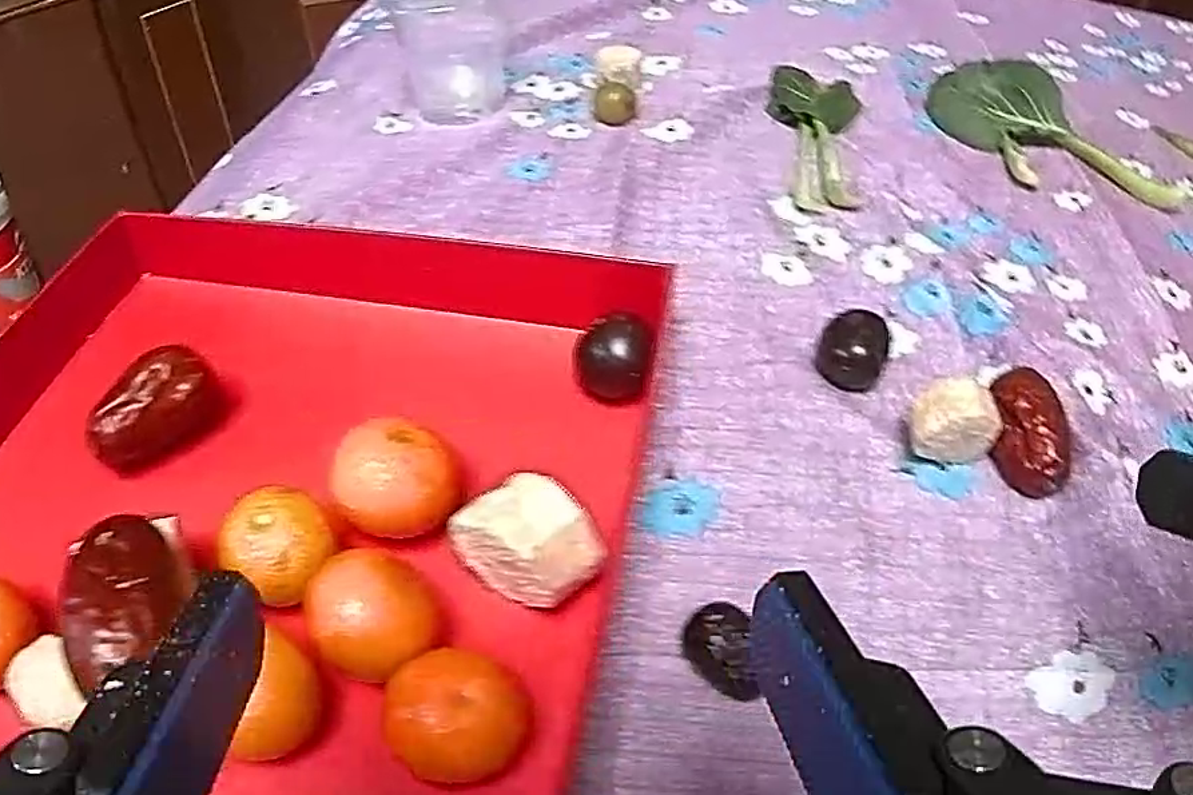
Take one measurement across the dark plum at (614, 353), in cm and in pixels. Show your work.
True size ≈ 3.0 cm
Endpoints: (614, 311), (614, 405)
Size in the image = 405 - 311 = 94 px
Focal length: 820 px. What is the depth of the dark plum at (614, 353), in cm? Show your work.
Depth = focal length × true size / size in the image = 820 × 3.0 / 94 = 26.2 cm
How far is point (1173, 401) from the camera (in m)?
0.239
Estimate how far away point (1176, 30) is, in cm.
53.2
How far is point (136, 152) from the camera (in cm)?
142.0
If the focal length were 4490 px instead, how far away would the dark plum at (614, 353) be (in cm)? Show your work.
Depth = focal length × true size / size in the image = 4490 × 3.0 / 94 = 143.3 cm
